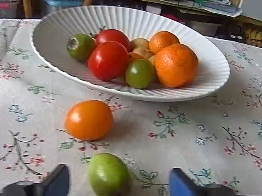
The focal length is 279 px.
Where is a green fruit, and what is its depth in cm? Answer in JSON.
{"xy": [109, 176], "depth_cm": 17.3}
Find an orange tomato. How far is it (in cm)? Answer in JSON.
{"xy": [88, 119], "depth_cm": 20.8}
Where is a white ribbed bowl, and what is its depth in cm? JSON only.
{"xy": [206, 80], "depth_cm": 26.1}
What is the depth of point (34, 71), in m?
0.284
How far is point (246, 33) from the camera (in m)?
1.421
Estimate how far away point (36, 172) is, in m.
0.185
